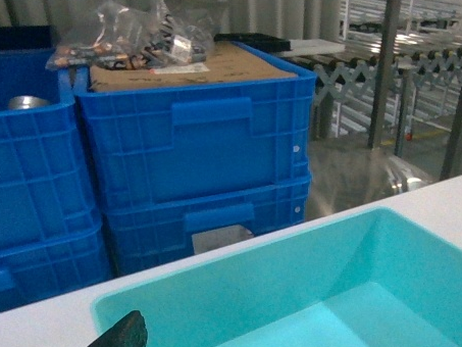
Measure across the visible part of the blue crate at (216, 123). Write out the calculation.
True size ≈ 29.9 cm
Edge pixels: (90, 141), (309, 110)
Size in the image = √((309 − 90)² + (141 − 110)²) = 221 px
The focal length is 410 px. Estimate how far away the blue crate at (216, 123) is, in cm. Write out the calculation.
Distance = focal length × true size / size in the image = 410 × 29.9 / 221 = 55.5 cm
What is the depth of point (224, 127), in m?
0.555
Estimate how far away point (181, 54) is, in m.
0.695
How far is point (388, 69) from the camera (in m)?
1.469
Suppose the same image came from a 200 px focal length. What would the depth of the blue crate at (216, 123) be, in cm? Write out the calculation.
Distance = focal length × true size / size in the image = 200 × 29.9 / 221 = 27.1 cm
